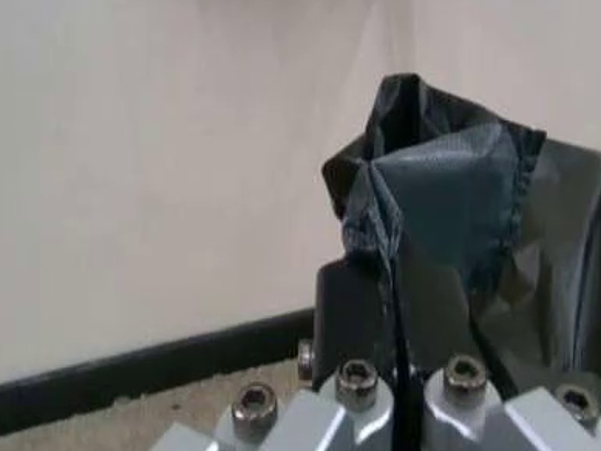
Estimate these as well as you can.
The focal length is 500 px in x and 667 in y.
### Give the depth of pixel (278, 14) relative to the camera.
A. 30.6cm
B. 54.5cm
B. 54.5cm

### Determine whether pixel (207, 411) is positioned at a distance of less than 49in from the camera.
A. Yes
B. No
A. Yes

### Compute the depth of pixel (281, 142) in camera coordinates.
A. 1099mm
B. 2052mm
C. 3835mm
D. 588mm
D. 588mm

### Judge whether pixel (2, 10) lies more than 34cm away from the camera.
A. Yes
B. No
A. Yes

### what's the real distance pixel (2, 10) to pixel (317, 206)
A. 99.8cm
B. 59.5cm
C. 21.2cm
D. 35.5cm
D. 35.5cm

